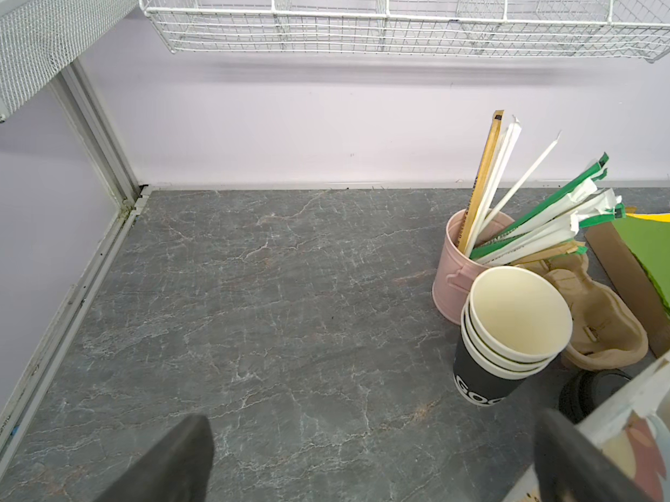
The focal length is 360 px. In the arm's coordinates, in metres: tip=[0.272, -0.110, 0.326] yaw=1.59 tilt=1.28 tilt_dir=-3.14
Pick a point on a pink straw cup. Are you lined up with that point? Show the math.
Pink straw cup: pixel (457, 271)
Going straight down, the gripper lands: below the picture
Gap right in the picture ≈ 0.121 m
Gap up in the picture ≈ 0.237 m
Picture right, in the arm's axes = (cos(yaw), sin(yaw)) = (cos(1.59), sin(1.59)) = (-0.019, 1.000)
Picture up, in the arm's axes = (-sin(yaw), cos(yaw)) = (-1.000, -0.019)
Move = gap right × picture right + gap up × picture up = 0.121 × (-0.019, 1.000) + 0.237 × (-1.000, -0.019) = (-0.239, 0.116) m
Goal = tip + move = (0.272, -0.110) + (-0.239, 0.116) = (0.033, 0.006) m
Length of the move = √((-0.239)² + 0.116²) = 0.266 m
Lined up (within 0.02 m)? 0.266 ≥ 0.02, so no
